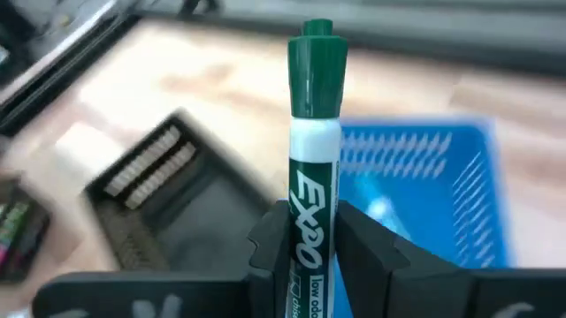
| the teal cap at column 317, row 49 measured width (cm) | 1.6 |
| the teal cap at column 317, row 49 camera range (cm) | 7.8 |
